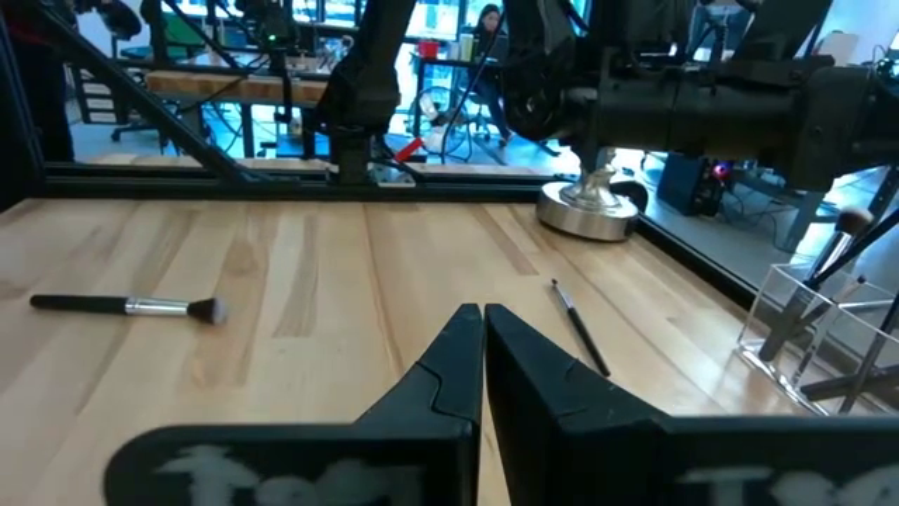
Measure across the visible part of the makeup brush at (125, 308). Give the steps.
True span: about 14.1 cm
Edge pixels: (32, 306), (226, 311)
Span in the image = sqrt((226 - 32)^2 + (311 - 306)^2) = 194 px
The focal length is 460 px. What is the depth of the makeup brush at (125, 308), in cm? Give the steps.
Distance from the camera = focal length * true span / span in the image = 460 * 14.1 / 194 = 33.4 cm
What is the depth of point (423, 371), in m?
0.071
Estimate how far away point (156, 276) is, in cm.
39.4
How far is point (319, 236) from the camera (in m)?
0.495
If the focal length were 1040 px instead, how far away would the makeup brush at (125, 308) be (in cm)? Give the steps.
Distance from the camera = focal length * true span / span in the image = 1040 * 14.1 / 194 = 75.6 cm
